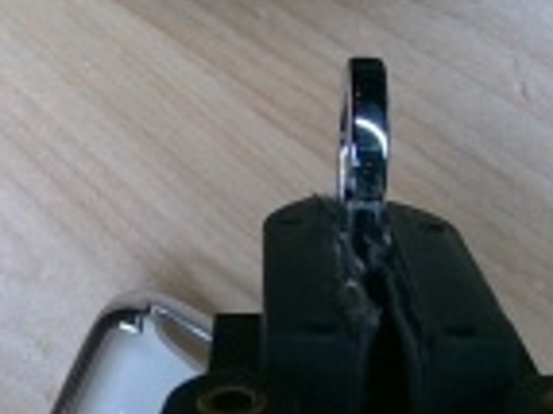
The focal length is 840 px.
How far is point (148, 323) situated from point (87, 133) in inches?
1.52

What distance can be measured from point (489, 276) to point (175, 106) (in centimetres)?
6.4

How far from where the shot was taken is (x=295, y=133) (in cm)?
15.0

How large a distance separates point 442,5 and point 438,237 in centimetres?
6.5

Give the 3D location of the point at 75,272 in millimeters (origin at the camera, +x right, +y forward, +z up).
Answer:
(-36, 152, -12)

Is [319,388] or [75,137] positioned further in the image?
[75,137]

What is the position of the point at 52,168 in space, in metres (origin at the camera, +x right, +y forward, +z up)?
(-0.040, 0.151, 0.007)

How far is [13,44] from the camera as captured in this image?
15.1 cm

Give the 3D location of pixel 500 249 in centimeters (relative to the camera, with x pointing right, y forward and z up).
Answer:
(4.0, 15.0, -0.8)

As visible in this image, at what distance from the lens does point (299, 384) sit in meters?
0.079

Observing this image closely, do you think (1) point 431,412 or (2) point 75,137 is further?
(2) point 75,137

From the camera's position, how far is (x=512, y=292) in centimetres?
15.0

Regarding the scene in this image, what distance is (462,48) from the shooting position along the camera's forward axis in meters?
0.150

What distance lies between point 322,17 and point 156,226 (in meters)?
0.047

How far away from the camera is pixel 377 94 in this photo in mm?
100

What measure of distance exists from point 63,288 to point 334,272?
75 mm

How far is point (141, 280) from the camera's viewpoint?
0.151 m

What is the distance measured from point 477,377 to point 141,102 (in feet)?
0.301

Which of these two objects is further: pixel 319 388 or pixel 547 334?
pixel 547 334

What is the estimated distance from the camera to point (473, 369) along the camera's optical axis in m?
0.077

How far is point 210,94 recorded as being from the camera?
0.151m
